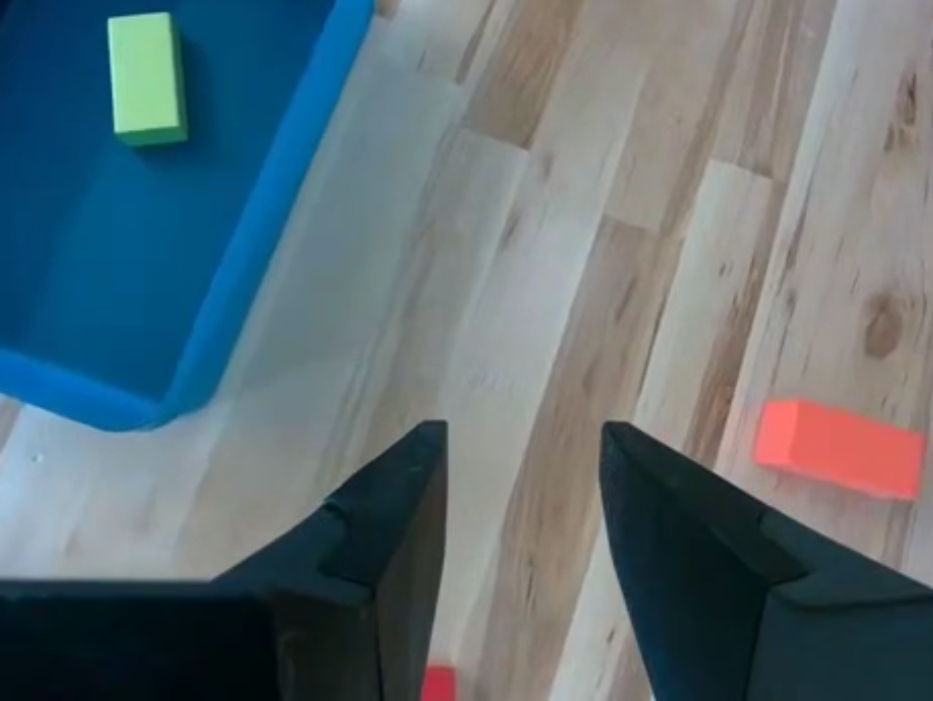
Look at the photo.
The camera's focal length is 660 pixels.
From the camera's view, to catch the yellow-green block at 141,35 before it topples sideways into the orange cube at 834,447, put the support on its left or right side?
A: left B: right
=> B
To set a block down between the orange cube at 834,447 and the yellow-green block at 141,35 in the image, which side of the orange cube at 834,447 should it go on, right or left?
A: right B: left
=> B
Which side should I shove the blue tray at 47,255 from, right or left, so it slides out of the frame across the closer side edge?
A: left B: right
=> B
